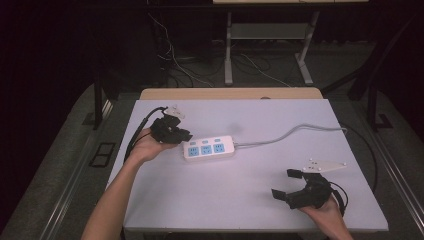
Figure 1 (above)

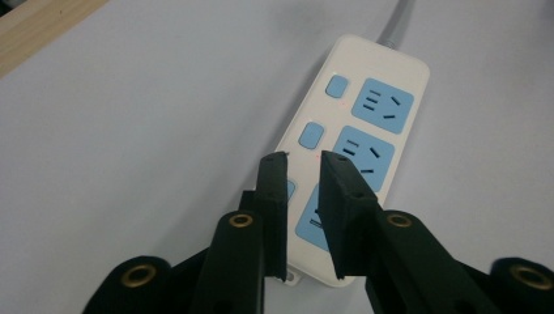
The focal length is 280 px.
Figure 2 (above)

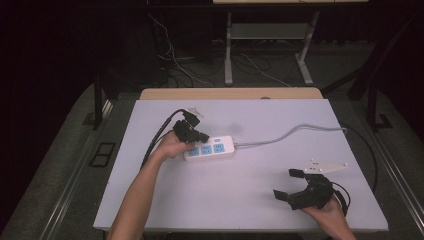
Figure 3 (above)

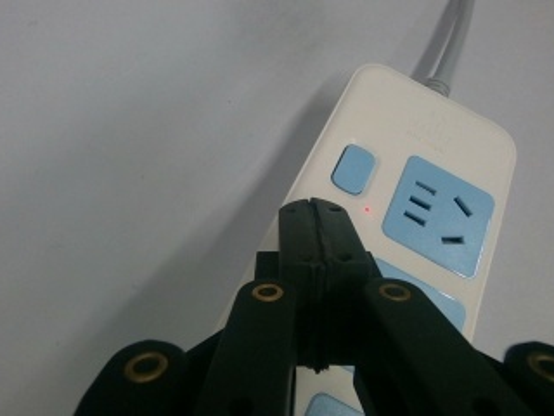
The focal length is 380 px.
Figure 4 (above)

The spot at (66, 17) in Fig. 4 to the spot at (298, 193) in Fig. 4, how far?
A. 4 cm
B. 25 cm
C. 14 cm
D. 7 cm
C. 14 cm
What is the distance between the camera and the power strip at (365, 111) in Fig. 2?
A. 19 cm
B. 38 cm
A. 19 cm
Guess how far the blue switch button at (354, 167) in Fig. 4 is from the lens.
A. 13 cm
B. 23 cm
A. 13 cm
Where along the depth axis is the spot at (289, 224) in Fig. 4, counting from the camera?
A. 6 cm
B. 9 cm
B. 9 cm
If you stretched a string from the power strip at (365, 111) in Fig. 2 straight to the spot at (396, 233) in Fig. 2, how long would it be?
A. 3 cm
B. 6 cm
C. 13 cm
C. 13 cm
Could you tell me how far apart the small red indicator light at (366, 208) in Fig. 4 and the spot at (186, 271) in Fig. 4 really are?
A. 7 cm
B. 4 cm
A. 7 cm
